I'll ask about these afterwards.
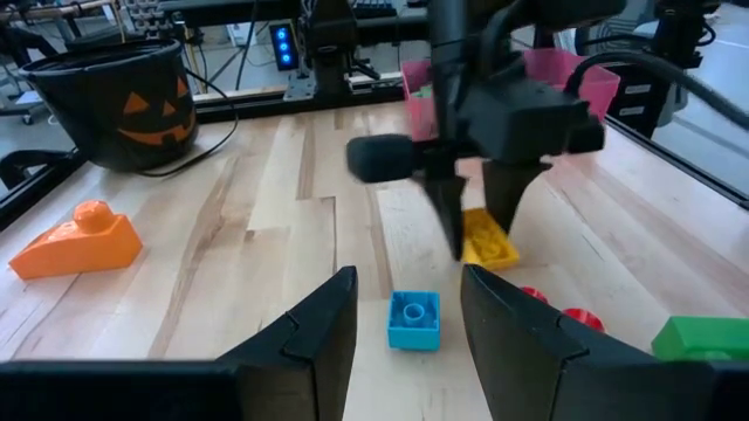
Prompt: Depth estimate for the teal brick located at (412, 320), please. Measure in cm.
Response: about 23.3 centimeters

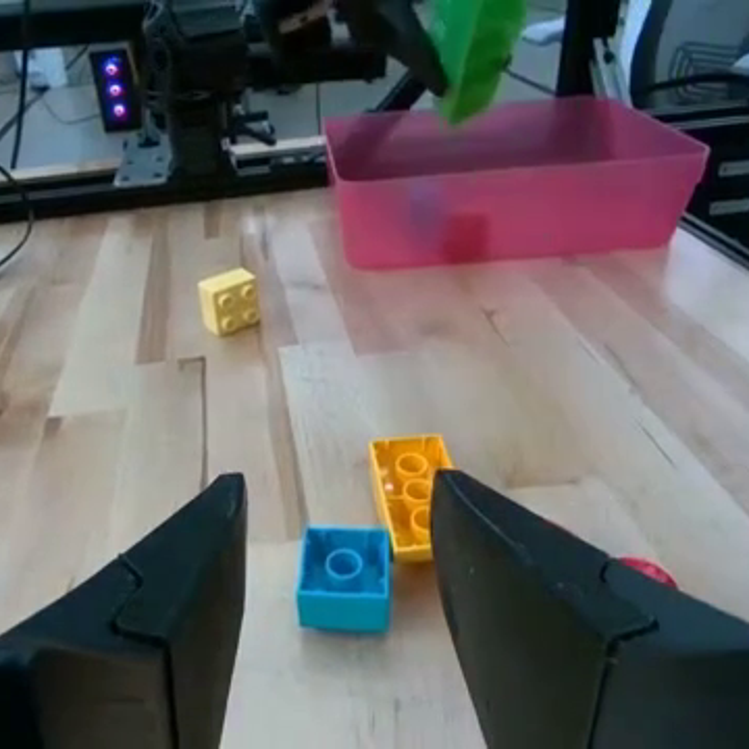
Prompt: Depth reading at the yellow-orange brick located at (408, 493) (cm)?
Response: about 26.8 centimeters

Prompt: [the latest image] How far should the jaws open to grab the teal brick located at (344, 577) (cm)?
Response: about 3.3 centimeters

